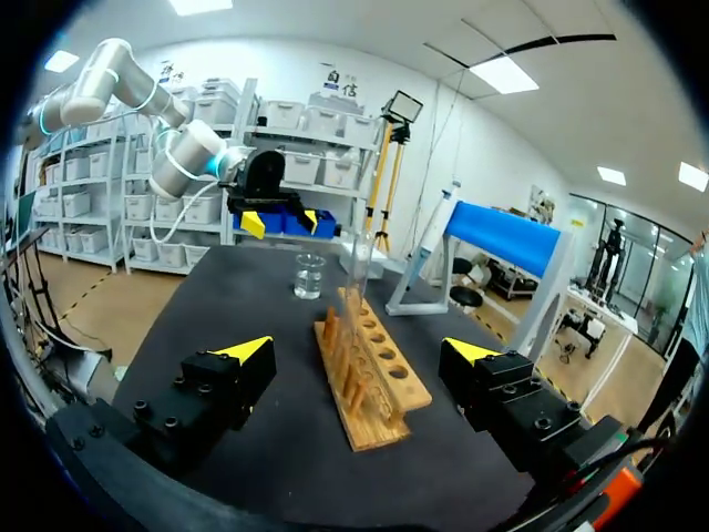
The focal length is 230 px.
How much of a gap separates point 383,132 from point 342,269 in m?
1.512

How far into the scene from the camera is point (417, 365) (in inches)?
13.84

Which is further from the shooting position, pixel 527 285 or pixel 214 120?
pixel 527 285

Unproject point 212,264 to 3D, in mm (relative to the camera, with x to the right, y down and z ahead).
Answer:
(-403, 16, 552)

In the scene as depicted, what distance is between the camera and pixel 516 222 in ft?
0.927

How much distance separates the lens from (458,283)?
7.696 ft

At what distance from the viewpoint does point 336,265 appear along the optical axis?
0.734 metres

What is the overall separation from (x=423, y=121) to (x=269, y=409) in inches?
115.73

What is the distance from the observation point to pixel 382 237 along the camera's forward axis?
2.225 metres

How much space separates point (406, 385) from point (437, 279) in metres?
2.942

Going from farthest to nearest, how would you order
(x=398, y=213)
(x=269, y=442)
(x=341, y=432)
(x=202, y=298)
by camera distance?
(x=398, y=213) > (x=202, y=298) > (x=341, y=432) > (x=269, y=442)

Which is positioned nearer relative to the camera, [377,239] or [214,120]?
[214,120]

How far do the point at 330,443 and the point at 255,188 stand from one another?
0.391 meters

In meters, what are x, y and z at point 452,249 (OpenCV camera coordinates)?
(0.206, -0.019, 0.488)

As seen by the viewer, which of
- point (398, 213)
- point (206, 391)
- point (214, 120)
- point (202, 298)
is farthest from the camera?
point (398, 213)

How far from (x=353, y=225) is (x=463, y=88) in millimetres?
2328

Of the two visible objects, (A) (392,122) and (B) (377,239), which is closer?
(A) (392,122)

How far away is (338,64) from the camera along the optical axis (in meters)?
1.877

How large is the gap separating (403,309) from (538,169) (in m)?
4.585

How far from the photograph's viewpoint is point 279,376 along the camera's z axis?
0.279 m

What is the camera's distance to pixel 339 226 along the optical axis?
2070 mm

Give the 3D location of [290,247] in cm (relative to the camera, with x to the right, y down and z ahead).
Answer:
(-65.4, -10.5, 217.5)

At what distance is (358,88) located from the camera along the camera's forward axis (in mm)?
2040
